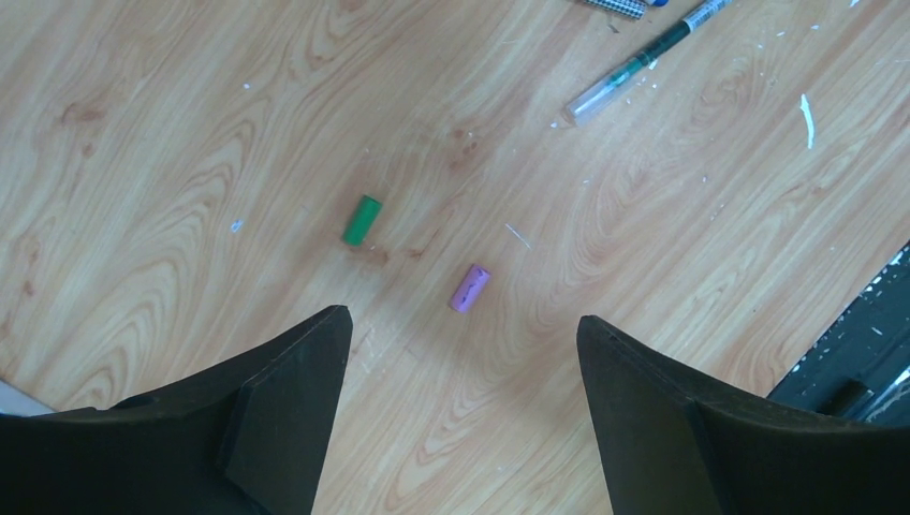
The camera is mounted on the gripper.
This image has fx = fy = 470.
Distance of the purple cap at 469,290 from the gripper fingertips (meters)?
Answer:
The gap is 0.138 m.
